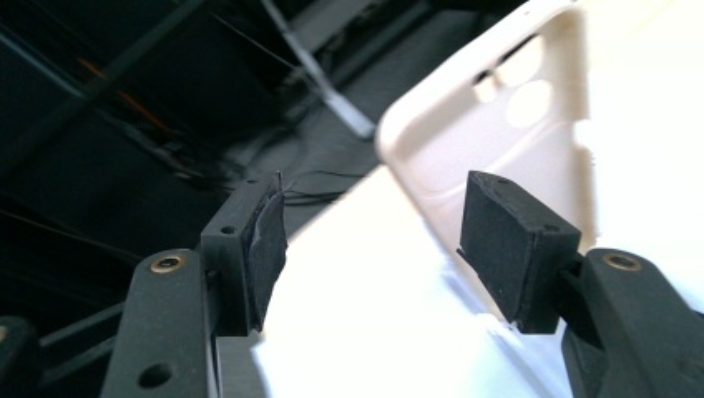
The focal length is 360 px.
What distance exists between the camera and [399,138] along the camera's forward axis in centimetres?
11.7

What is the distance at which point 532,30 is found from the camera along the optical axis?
0.111 m

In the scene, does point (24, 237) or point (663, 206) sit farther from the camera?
point (24, 237)

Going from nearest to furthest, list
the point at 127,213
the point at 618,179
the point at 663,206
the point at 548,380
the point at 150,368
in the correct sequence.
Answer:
the point at 150,368 < the point at 548,380 < the point at 663,206 < the point at 618,179 < the point at 127,213

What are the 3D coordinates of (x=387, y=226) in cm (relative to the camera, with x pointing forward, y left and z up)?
(31.9, -3.2, -2.4)

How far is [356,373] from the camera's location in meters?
0.249

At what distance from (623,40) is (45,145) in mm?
985

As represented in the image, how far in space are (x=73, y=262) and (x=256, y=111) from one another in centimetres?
88.4

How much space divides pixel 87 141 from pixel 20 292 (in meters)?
0.449

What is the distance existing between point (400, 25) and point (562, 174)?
176.0 cm

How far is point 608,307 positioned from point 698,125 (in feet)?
0.849

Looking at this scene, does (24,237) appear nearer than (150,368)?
No

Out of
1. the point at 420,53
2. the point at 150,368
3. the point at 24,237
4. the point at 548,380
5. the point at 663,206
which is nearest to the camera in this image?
the point at 150,368

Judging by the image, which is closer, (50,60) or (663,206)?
(663,206)

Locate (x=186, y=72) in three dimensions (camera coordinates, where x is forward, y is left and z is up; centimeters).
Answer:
(142.1, 65.3, 50.5)

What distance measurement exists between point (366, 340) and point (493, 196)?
0.202 metres

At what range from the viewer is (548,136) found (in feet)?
0.510

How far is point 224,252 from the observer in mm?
76

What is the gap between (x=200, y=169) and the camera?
1616 millimetres

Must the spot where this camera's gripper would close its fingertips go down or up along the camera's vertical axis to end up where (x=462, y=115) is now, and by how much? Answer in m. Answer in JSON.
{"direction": "up", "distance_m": 0.038}

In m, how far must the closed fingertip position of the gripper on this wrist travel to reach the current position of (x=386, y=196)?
0.235

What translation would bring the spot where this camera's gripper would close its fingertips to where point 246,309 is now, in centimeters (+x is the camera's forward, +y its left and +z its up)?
(-3.4, 3.3, -1.7)

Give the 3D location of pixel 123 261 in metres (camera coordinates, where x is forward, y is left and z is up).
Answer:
(1.188, 0.757, -0.205)

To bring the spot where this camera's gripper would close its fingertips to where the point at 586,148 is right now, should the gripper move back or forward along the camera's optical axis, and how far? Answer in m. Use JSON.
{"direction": "forward", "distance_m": 0.049}

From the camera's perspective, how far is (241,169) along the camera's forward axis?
169.1 centimetres

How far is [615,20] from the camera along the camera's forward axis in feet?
1.043

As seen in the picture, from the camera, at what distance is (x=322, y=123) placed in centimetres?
158.0
